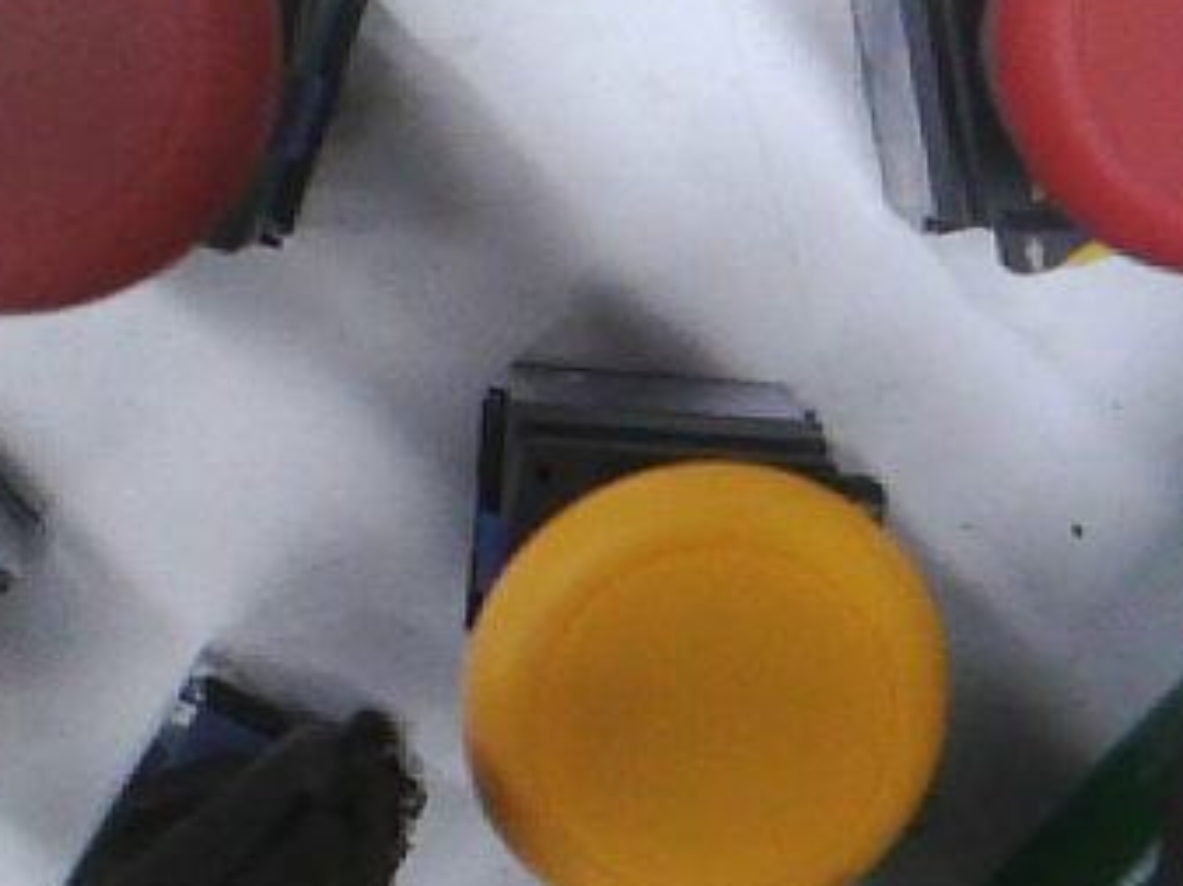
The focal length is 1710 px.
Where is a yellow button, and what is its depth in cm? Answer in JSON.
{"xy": [705, 656], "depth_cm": 13.2}
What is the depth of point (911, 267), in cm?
20.6
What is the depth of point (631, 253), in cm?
20.0
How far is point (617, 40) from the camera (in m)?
0.20
